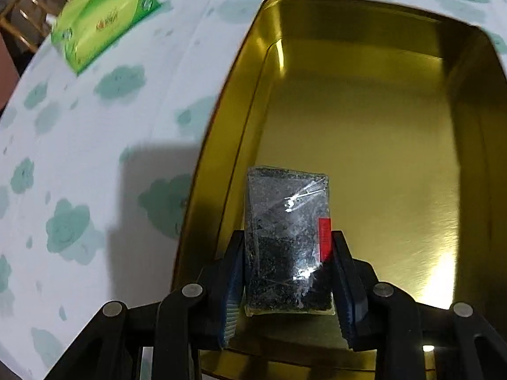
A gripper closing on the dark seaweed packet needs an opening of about 3.0 centimeters.
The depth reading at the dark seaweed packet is 11.2 centimeters.
